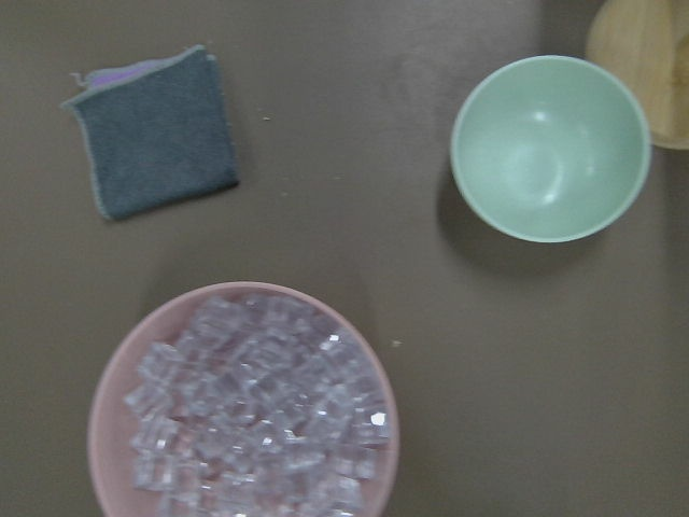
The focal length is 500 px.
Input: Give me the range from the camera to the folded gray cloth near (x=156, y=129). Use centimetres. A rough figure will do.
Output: 43
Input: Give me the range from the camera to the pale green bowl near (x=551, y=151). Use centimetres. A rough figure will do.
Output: 40
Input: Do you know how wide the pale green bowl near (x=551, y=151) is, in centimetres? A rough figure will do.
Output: 14
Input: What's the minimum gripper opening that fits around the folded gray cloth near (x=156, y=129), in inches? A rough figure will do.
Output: 5
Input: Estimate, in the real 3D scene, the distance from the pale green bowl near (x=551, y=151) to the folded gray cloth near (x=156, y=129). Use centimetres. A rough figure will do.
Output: 33
